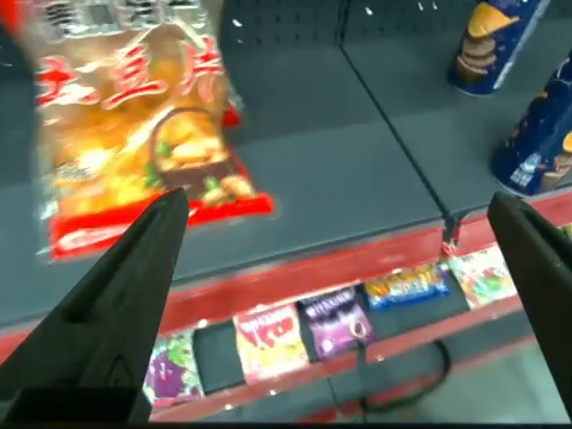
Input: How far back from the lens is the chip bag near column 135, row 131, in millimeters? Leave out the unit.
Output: 308
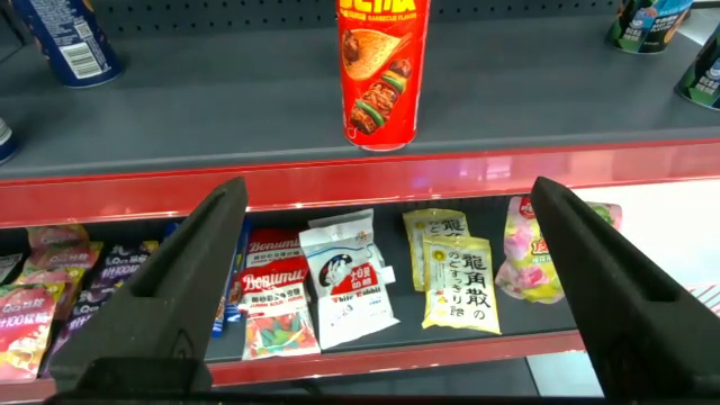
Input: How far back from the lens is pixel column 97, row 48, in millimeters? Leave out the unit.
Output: 414
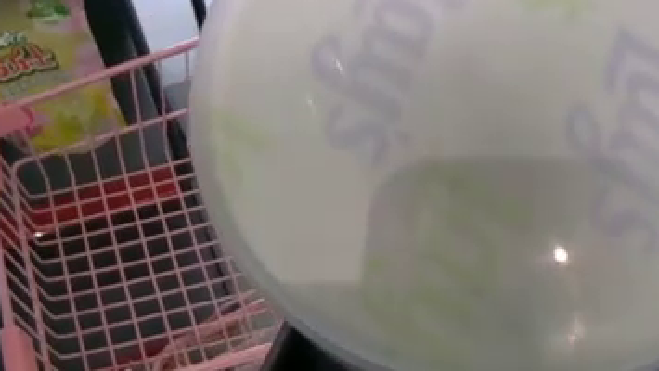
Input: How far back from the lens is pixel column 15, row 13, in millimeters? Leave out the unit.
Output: 734
